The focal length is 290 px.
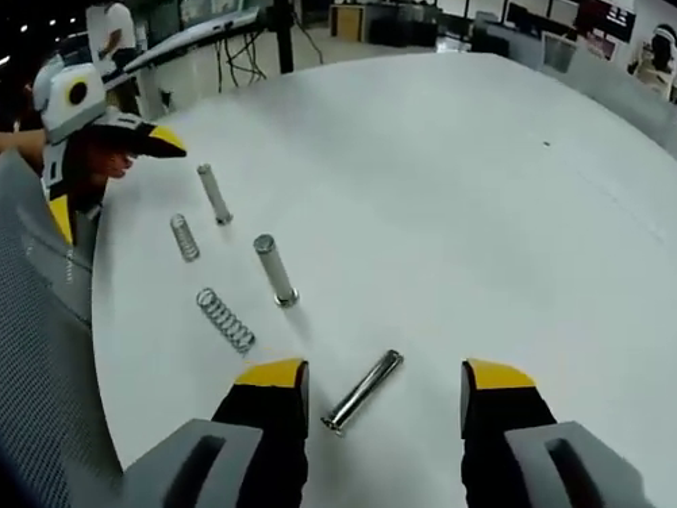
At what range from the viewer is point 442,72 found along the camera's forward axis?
20.61 inches

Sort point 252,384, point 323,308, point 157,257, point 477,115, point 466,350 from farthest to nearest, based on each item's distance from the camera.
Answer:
point 477,115 → point 157,257 → point 323,308 → point 466,350 → point 252,384

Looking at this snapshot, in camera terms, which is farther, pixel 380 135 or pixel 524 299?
pixel 380 135

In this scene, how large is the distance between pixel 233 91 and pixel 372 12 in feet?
13.738

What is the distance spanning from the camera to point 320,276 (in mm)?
200

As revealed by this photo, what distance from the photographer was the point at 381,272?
197 millimetres

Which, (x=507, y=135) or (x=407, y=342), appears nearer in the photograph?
(x=407, y=342)

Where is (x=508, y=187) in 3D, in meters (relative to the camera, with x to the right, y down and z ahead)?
(0.174, -0.069, 0.252)

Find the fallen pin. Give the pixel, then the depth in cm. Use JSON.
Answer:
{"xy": [365, 389], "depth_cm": 14.2}

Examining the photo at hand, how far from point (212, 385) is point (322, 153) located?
25.3 centimetres

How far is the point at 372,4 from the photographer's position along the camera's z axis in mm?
3015

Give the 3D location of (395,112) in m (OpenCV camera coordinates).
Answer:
(0.078, -0.205, 0.373)

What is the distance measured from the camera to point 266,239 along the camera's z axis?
0.151 metres

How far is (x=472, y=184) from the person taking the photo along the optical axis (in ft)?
0.839

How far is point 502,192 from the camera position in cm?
24.6

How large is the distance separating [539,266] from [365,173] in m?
0.184

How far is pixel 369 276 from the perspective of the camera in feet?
0.644

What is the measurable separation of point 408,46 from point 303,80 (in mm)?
4028
